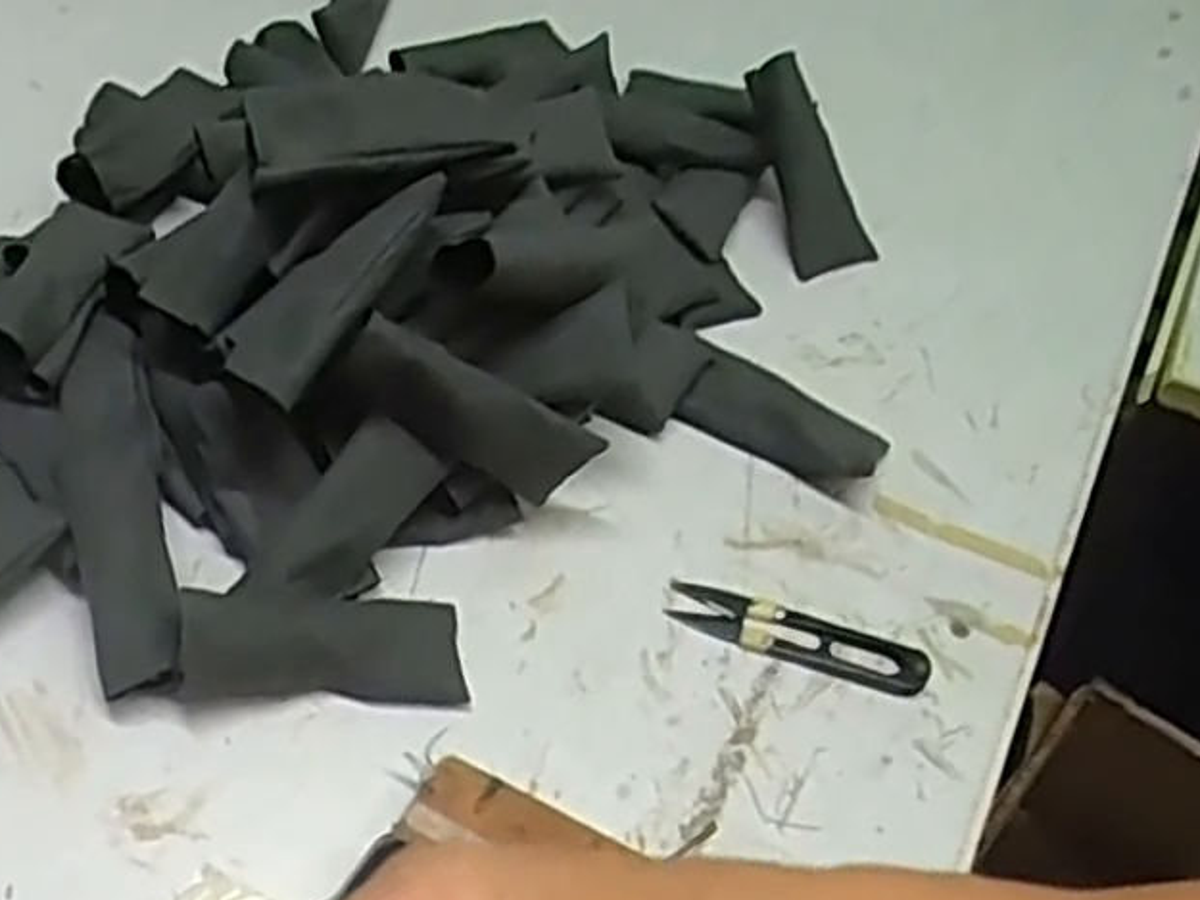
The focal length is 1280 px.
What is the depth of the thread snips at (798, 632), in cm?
49.6
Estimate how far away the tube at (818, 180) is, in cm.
61.7
